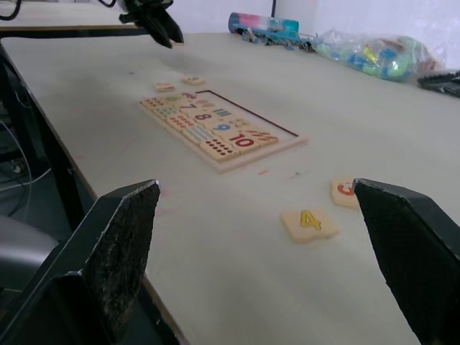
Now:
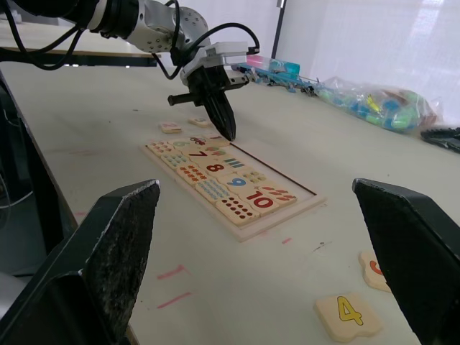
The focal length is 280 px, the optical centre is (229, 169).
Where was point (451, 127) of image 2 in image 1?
[450, 72]
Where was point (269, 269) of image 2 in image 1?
[243, 192]
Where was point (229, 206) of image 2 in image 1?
[212, 146]
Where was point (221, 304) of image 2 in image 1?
[197, 217]
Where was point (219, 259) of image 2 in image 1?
[199, 186]
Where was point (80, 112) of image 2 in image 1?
[78, 78]
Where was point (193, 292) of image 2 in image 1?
[174, 209]
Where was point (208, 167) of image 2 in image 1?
[197, 116]
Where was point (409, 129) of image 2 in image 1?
[405, 77]
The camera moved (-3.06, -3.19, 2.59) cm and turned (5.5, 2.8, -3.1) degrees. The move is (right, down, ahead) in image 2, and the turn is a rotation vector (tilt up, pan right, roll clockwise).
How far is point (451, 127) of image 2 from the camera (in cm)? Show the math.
Match in image 1: (450, 72)
Lens distortion: too large to triangulate
Depth by eye ≈ 55.4 cm
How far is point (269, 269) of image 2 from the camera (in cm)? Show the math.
Match in image 1: (243, 192)
Lens distortion: small
With the camera's turn undone = (243, 192) rotated by (-5.5, -2.8, 3.1) degrees = (227, 220)
Disparity in y = 220 − 269 = -49 px
Pixels from centre = 220 − 169 = 51 px
Depth = (focal length × move down − pixels from centre × move ahead) / disparity = (280 × (-3.19) − 51 × 2.59) / (-49) = (-893.2 − 132.09) / (-49) = -1025.29 / (-49) = 20.9 cm
